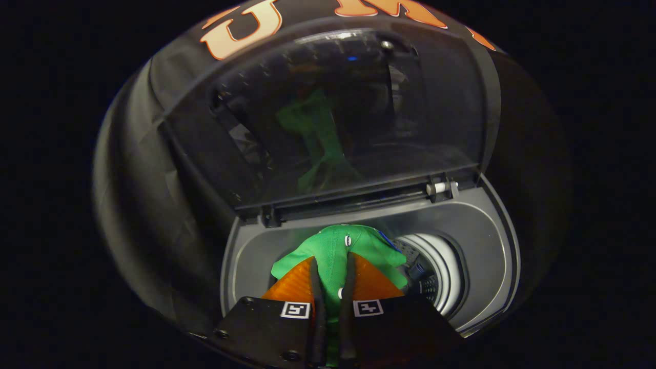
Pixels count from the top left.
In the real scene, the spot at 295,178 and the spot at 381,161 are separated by 102 mm, point to point.
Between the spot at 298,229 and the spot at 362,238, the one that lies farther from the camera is the spot at 298,229.
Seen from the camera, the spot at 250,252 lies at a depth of 175 mm.
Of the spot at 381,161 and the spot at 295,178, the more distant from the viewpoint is the spot at 295,178.
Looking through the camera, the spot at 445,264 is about 160 mm away.
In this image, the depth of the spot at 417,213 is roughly 165 mm.
